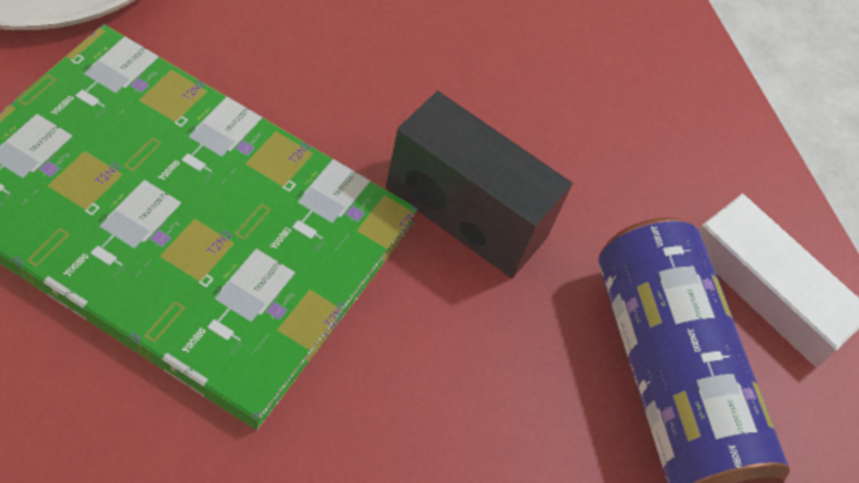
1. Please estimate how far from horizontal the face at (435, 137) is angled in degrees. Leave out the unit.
0
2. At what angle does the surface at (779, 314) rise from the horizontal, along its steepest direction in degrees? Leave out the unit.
90
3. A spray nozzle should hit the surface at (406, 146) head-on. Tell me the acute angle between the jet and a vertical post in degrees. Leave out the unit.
89
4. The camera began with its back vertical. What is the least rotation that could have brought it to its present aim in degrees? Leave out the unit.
57
